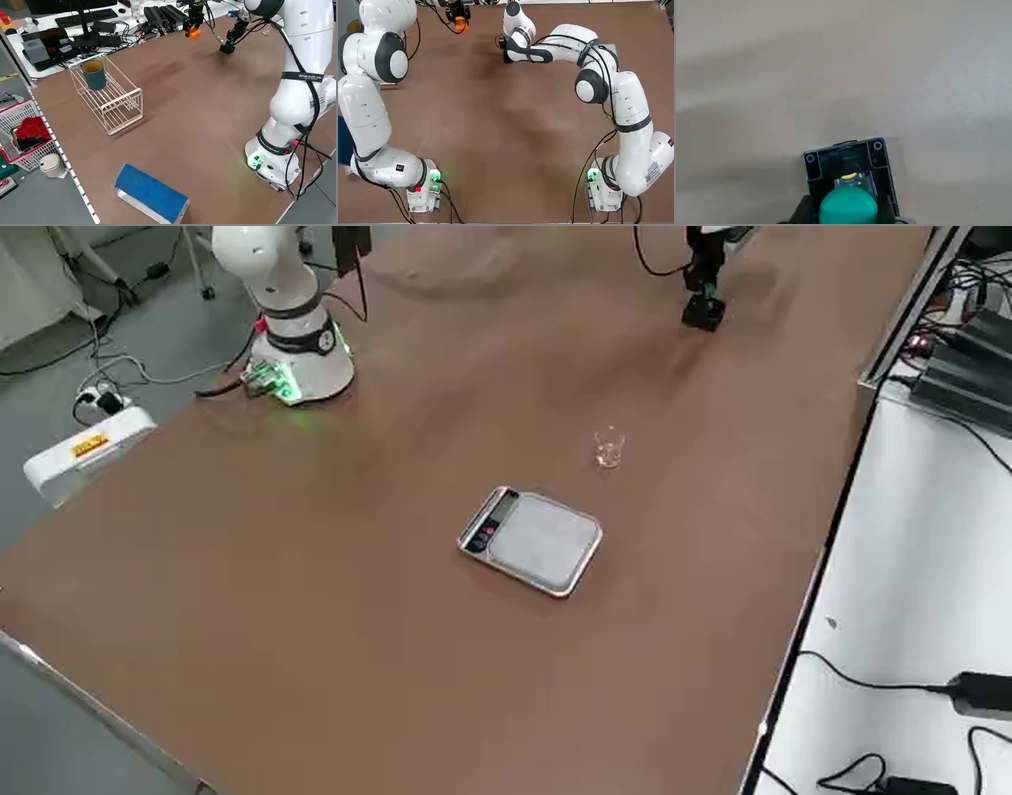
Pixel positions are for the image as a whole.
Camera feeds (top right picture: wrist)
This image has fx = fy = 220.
Depth reading at the green button at (848, 217) in mm? Roughly is fine. Number only.
140
